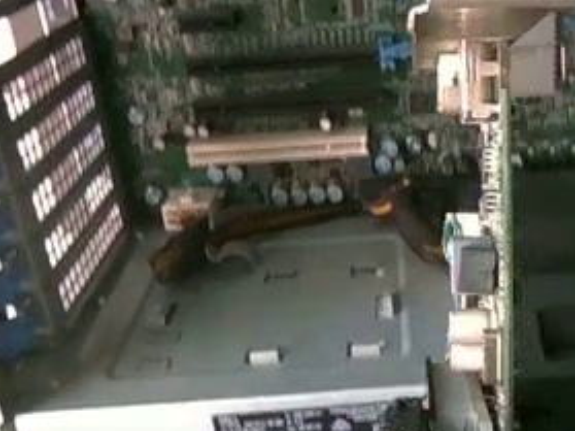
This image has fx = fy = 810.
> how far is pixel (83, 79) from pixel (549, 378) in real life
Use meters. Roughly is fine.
0.24m
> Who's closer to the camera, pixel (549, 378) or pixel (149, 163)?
pixel (549, 378)
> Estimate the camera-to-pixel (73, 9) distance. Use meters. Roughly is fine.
0.38m
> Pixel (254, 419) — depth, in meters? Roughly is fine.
0.30m
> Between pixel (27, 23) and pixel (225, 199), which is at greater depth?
pixel (225, 199)
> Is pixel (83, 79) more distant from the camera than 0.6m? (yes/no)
no
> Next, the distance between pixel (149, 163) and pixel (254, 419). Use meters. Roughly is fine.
0.17m
